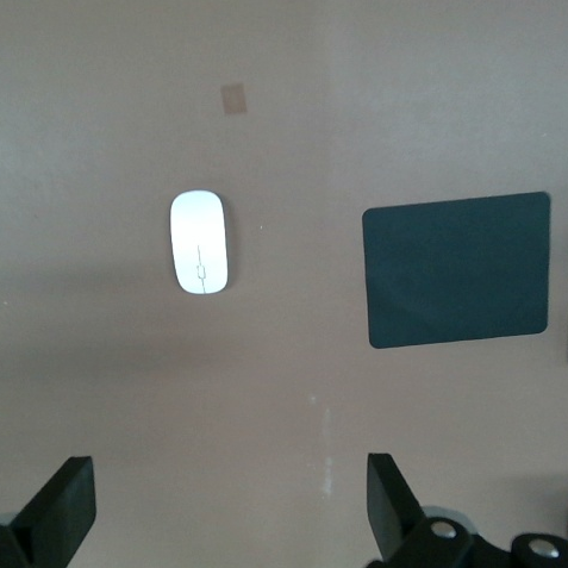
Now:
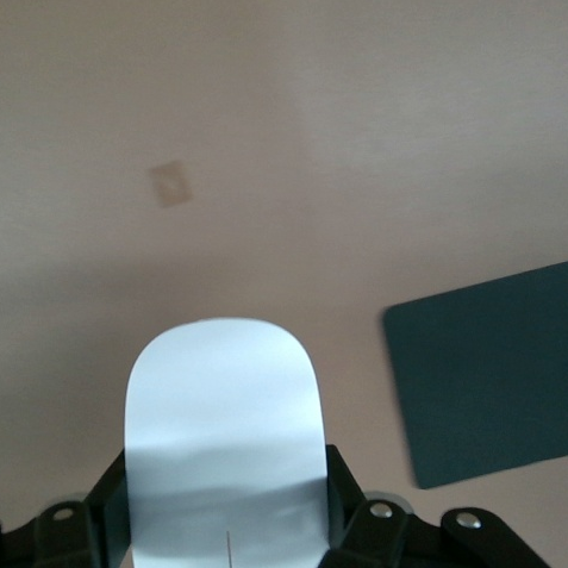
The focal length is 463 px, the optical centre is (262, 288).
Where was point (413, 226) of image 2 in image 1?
[394, 154]
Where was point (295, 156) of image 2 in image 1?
[320, 92]
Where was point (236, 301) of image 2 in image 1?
[265, 188]
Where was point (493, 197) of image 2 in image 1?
[452, 141]
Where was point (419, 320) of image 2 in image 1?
[389, 222]
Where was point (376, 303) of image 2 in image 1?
[360, 205]
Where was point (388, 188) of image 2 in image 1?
[380, 124]
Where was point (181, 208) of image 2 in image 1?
[238, 117]
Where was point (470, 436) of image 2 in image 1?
[414, 313]
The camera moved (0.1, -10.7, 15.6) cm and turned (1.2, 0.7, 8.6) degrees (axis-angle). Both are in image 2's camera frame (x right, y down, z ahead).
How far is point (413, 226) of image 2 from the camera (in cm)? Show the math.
Match in image 1: (394, 154)
Lens distortion: small
Without the rotation = (394, 154) rotated by (-1.2, -0.7, -8.6) degrees = (367, 147)
Shift in y = 147 - 226 = -79 px
Pixels from centre = 147 - 288 = -141 px
Depth = (focal length * move down - pixels from centre * move ahead) / shift = (463 * (-10.7) - (-141) * 15.6) / (-79) = (-4954.1 - (-2199.6)) / (-79) = -2754.5 / (-79) = 34.9 cm
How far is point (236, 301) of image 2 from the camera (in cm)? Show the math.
Match in image 1: (265, 188)
Lens distortion: small
Without the rotation = (265, 188) rotated by (-1.2, -0.7, -8.6) degrees = (245, 199)
Shift in y = 199 - 301 = -102 px
Pixels from centre = 199 - 288 = -89 px
Depth = (focal length * move down - pixels from centre * move ahead) / shift = (463 * (-10.7) - (-89) * 15.6) / (-102) = (-4954.1 - (-1388.4)) / (-102) = -3565.7 / (-102) = 35.0 cm
